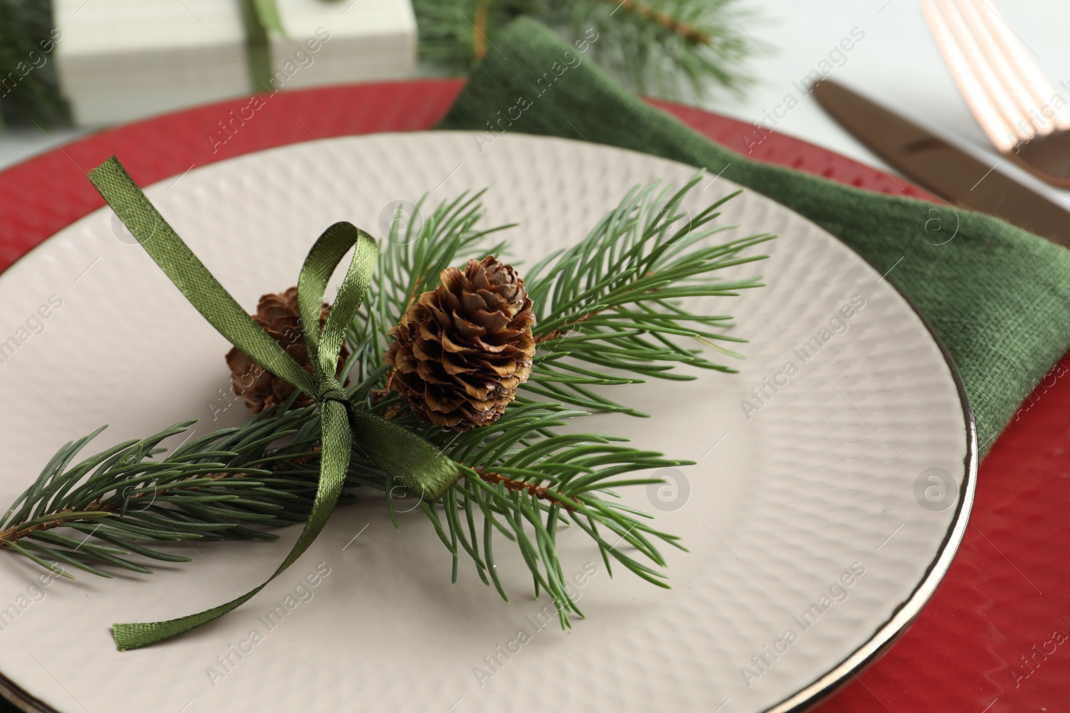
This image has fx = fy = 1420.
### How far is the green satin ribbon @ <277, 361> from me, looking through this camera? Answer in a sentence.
That's 29.0 cm.

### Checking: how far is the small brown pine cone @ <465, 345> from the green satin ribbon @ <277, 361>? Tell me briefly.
Around 4.4 cm.

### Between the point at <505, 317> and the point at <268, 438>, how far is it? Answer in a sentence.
I get 5.6 cm.

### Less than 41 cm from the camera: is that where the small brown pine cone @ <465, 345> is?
yes

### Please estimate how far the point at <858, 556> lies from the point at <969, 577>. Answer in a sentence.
That's roughly 4.7 cm.

